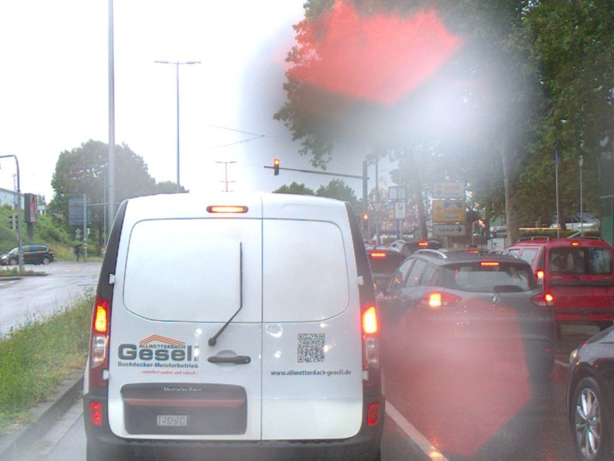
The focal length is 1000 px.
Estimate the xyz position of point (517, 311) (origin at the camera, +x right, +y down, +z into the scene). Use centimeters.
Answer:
(240, 88, 1154)

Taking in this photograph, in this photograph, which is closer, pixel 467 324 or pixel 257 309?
pixel 257 309

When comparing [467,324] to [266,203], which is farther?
[467,324]

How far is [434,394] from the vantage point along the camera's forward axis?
219 inches

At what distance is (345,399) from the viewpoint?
551cm

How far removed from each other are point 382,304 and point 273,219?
0.75 meters

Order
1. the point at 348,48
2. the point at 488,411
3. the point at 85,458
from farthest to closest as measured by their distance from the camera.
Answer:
the point at 348,48 → the point at 488,411 → the point at 85,458

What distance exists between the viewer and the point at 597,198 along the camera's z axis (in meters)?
77.0

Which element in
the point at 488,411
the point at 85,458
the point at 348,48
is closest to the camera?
the point at 85,458

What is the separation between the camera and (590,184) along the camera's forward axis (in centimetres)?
7673

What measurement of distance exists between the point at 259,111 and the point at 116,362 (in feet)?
5.01

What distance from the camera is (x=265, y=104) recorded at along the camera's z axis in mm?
5508

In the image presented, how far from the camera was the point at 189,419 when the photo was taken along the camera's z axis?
5.42m

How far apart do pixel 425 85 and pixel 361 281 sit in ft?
109

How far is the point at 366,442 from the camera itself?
18.0 ft

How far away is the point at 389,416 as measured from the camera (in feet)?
18.0

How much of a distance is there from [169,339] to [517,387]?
6.79 m

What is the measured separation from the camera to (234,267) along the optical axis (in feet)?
18.0

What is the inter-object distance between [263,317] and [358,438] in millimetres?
823

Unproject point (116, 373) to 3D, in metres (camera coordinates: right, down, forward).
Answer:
(-1.04, 0.74, 5.42)

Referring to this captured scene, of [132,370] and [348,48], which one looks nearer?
[132,370]

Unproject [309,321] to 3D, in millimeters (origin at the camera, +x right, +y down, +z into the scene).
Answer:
(10, 477, 5482)

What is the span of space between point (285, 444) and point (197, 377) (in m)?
0.60
